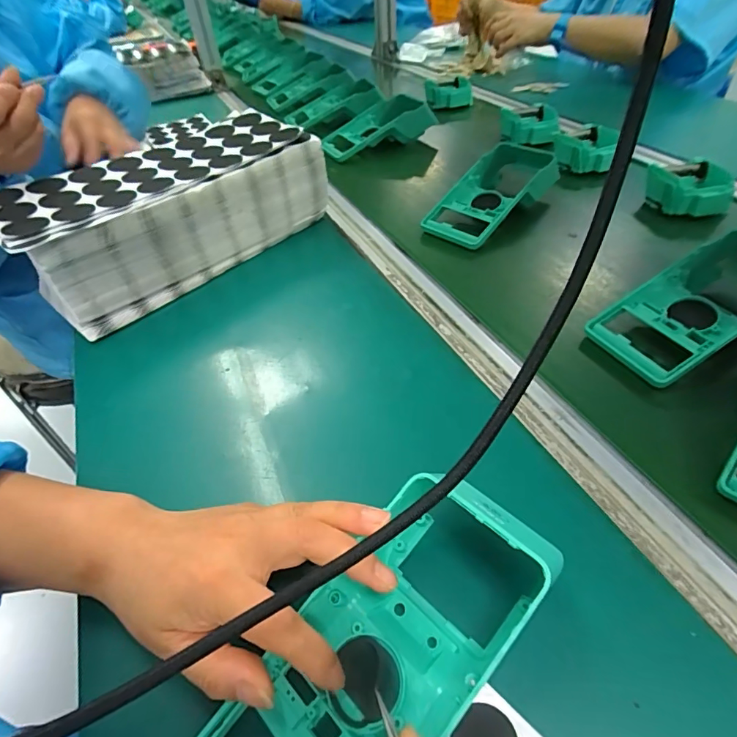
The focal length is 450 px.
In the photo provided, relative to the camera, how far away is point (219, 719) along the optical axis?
0.672 feet

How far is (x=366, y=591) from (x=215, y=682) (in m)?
0.079

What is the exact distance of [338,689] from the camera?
0.687 ft

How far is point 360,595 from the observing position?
0.763 ft

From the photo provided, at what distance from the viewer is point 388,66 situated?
115.0 centimetres

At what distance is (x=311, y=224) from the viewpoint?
1.792 feet

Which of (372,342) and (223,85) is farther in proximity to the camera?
(223,85)

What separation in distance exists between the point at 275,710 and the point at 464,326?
309mm

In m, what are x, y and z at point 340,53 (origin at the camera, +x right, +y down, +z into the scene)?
(-0.082, -0.918, 1.320)

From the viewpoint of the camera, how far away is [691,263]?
1.299ft

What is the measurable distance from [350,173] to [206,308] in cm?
36.7

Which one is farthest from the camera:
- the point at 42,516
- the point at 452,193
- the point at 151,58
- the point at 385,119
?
the point at 151,58

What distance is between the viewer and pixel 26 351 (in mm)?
715

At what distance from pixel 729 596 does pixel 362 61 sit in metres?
1.383

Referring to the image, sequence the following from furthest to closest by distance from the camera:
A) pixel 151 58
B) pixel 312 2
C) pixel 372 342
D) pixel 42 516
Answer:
1. pixel 312 2
2. pixel 151 58
3. pixel 372 342
4. pixel 42 516

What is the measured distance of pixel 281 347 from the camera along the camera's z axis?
41.7 centimetres

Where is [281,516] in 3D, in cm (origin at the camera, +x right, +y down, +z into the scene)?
(-4.4, 7.5, 22.8)

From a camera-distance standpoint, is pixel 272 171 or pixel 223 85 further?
pixel 223 85

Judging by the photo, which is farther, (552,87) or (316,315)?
(552,87)

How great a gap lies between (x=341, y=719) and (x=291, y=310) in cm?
33.4

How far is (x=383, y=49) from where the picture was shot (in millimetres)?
1184

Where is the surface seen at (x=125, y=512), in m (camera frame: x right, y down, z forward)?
(-0.137, 0.081, 0.254)

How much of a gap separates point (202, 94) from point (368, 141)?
531 mm
